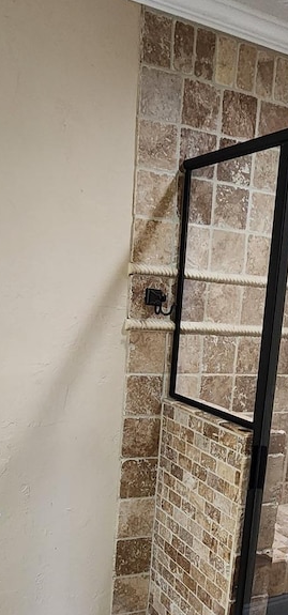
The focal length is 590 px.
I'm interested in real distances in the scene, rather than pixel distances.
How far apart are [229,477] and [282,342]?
0.44m

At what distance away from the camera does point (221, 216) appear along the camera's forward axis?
2.18m

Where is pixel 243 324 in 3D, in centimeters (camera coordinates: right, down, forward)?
(36, 8, 214)

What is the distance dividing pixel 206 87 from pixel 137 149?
1.11 ft

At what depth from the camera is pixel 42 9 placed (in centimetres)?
196

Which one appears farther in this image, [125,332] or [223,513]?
[125,332]

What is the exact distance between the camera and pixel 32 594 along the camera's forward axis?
1966 mm

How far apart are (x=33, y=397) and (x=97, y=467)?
0.35 m

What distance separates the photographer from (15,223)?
194 cm

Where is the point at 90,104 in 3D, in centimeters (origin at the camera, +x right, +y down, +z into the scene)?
(-15, -60, 202)

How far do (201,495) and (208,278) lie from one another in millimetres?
774

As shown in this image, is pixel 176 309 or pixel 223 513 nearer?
pixel 223 513

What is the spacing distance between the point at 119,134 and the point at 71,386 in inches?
32.6

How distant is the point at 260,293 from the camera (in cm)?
203

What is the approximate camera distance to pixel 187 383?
7.01ft

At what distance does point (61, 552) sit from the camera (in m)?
2.01

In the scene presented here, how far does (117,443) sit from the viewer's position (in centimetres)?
210

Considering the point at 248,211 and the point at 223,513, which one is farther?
the point at 248,211

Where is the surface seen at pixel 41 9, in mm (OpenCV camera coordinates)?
(-284, -829, 1961)

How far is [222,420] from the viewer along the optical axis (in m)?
1.83

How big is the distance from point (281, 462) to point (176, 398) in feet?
1.71
